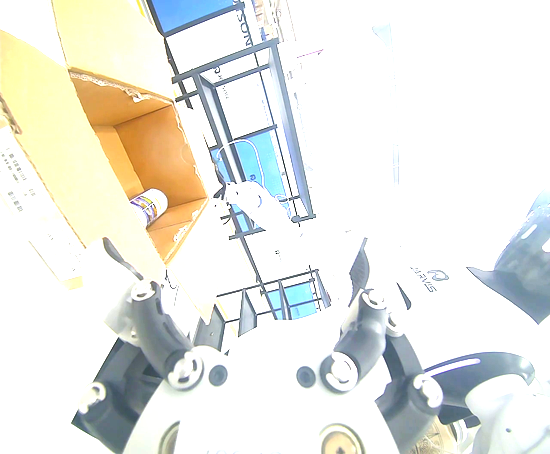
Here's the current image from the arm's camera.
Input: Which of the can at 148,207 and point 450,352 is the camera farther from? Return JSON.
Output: {"answer": "can at 148,207"}
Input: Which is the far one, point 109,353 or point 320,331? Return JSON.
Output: {"answer": "point 320,331"}
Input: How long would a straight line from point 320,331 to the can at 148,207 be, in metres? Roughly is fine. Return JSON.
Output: {"answer_m": 0.5}
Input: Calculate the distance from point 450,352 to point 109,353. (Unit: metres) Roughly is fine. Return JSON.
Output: {"answer_m": 0.5}
